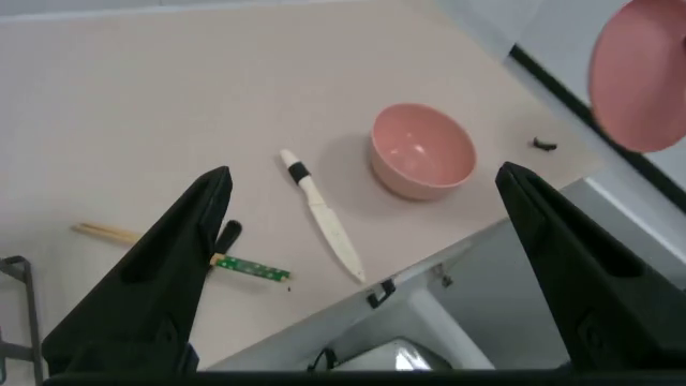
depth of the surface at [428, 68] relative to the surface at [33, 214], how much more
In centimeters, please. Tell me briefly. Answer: 34.5 cm behind.
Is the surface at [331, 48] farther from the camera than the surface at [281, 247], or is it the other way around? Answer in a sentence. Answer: My answer is the surface at [331, 48].
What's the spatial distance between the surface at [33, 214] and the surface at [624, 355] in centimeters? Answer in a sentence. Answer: The distance is about 49.9 cm.
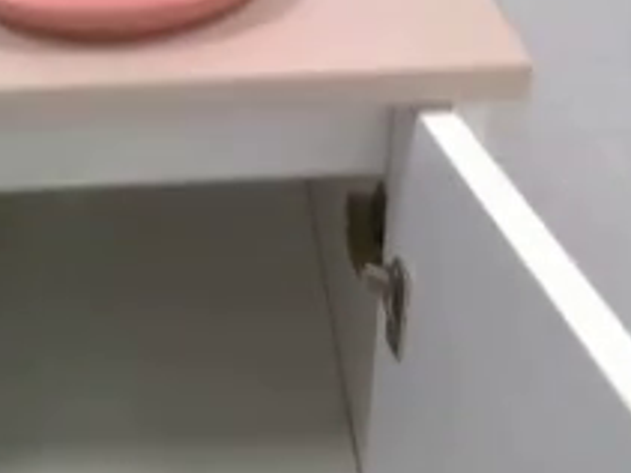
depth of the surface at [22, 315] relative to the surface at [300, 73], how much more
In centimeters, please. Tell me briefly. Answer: 39.0 cm behind.
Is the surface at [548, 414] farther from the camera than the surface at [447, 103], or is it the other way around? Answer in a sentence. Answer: My answer is the surface at [447, 103].
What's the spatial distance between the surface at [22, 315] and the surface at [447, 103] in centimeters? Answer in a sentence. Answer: The distance is about 49.9 cm.
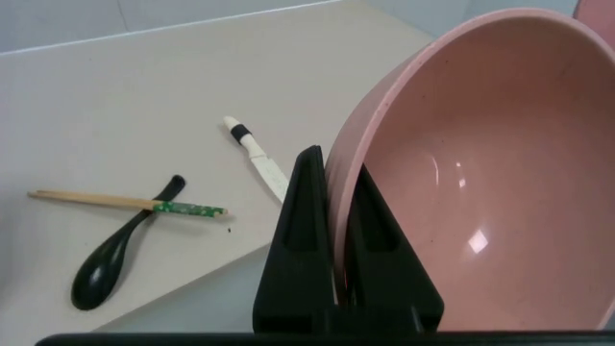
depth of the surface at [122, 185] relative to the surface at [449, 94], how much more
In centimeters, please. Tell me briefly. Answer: 24.9 cm behind.
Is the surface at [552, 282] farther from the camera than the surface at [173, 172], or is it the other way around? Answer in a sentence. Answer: My answer is the surface at [173, 172].
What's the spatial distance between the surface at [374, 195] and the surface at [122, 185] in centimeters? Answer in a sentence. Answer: The distance is about 38.8 cm.
